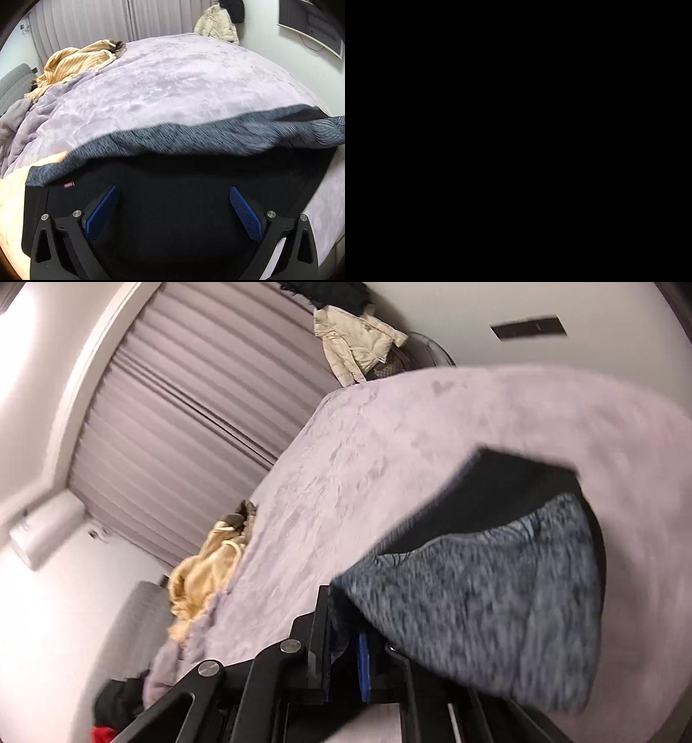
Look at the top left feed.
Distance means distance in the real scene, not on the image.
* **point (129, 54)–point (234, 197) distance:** 85.2 centimeters
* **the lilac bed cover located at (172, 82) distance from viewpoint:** 29.9 centimeters
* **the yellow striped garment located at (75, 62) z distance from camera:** 47.5 centimeters
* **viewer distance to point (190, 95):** 26.0 centimeters
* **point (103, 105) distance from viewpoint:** 28.1 centimeters
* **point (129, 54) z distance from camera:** 61.9 centimeters
